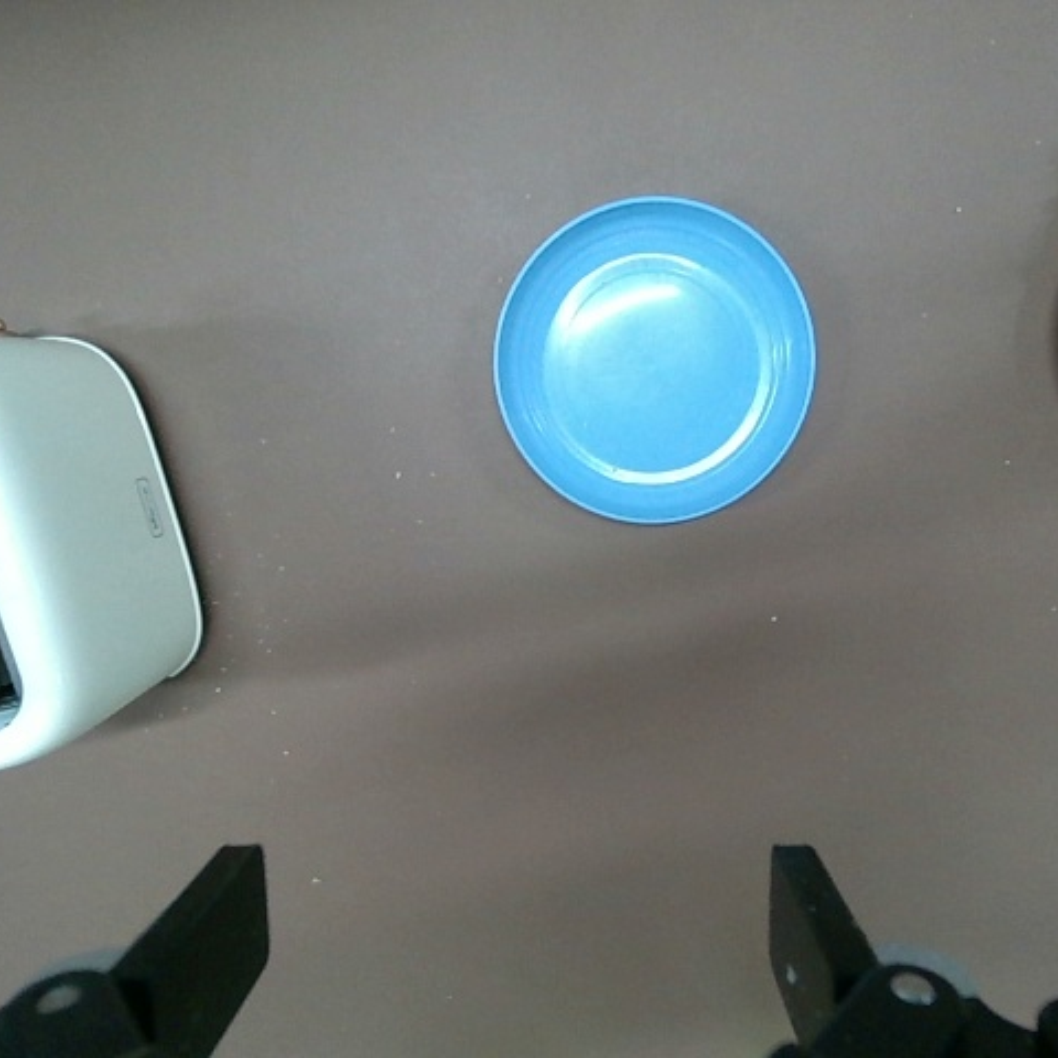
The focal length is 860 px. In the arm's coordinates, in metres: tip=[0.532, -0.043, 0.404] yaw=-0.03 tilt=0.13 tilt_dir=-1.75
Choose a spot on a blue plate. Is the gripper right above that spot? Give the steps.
Blue plate: pixel (653, 340)
Spot straight below the gripper: (572, 500)
Offset right in the picture ≈ 0.054 m
Offset up in the picture ≈ 0.103 m
Picture right, in the arm's axes = (cos(yaw), sin(yaw)) = (cos(-0.03), sin(-0.03)) = (1.000, -0.030)
Picture up, in the arm's axes = (-sin(yaw), cos(yaw)) = (0.030, 1.000)
Move = offset right · picture right + offset up · picture up = 0.054 · (1.000, -0.030) + 0.103 · (0.030, 1.000) = (0.057, 0.101) m
Goal = tip + move = (0.532, -0.043) + (0.057, 0.101) = (0.589, 0.058) m
Length of the move = √(0.057² + 0.101²) = 0.116 m
Lined up (within 0.02 m)? 0.116 ≥ 0.02, so no
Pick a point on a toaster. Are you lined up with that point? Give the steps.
Toaster: pixel (18, 497)
Spot straight below the gripper: (572, 500)
Offset right in the picture ≈ -0.265 m
Offset up in the picture ≈ 0.033 m
Picture right, in the arm's axes = (cos(yaw), sin(yaw)) = (cos(-0.03), sin(-0.03)) = (1.000, -0.030)
Picture up, in the arm's axes = (-sin(yaw), cos(yaw)) = (0.030, 1.000)
Move = offset right · picture right + offset up · picture up = -0.265 · (1.000, -0.030) + 0.033 · (0.030, 1.000) = (-0.264, 0.041) m
Goal = tip + move = (0.532, -0.043) + (-0.264, 0.041) = (0.268, -0.002) m
Length of the move = √((-0.264)² + 0.041²) = 0.267 m
Lined up (within 0.02 m)? 0.267 ≥ 0.02, so no
